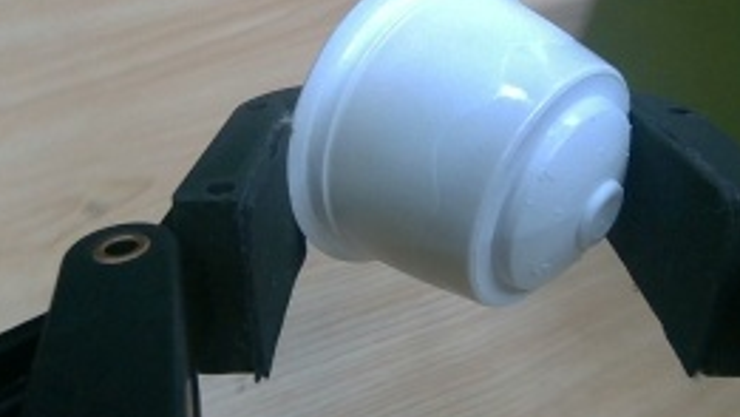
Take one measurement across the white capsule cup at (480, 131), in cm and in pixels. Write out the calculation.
Real span ≈ 4.7 cm
Opposite edges: (311, 79), (623, 175)
Apparent span = sqrt((623 - 311)^2 + (175 - 79)^2) = 326 px
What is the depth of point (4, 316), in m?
0.19
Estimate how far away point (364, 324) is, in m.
0.20
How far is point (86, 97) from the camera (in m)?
0.25
